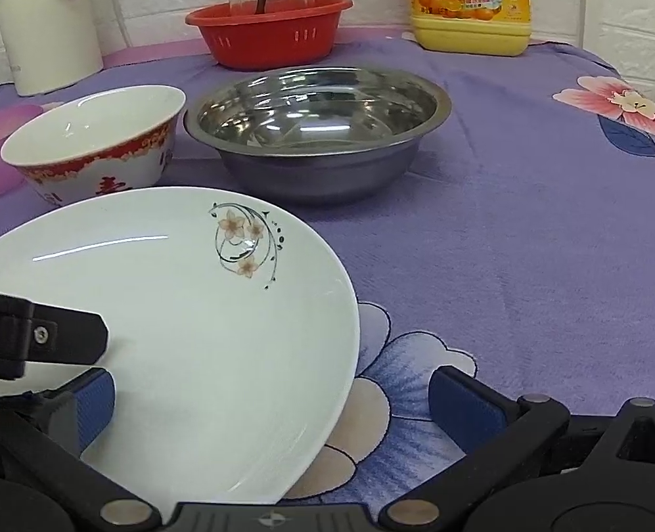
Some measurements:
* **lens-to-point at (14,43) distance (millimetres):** 487
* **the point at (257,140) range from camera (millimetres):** 281
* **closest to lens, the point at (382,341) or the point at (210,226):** point at (382,341)
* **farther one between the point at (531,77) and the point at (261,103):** point at (531,77)
